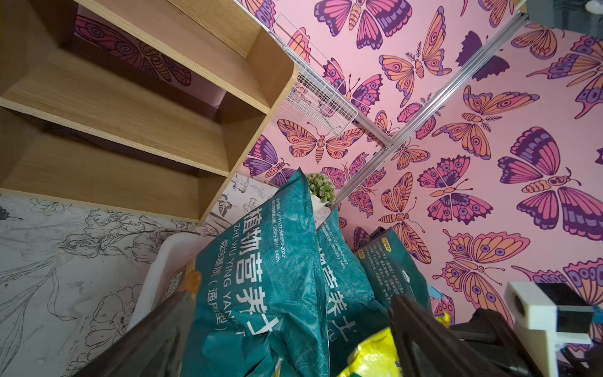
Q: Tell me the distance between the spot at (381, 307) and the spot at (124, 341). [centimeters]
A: 28.9 cm
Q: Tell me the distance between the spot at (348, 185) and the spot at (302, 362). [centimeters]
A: 90.5 cm
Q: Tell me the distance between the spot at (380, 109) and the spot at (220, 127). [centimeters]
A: 61.5 cm
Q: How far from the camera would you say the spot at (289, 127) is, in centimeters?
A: 75.6 cm
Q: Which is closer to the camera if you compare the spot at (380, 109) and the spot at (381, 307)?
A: the spot at (381, 307)
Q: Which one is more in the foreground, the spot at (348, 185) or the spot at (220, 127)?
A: the spot at (220, 127)
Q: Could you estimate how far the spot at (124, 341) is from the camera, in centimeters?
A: 6.7 cm
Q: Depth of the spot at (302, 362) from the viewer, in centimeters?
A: 21.0 cm
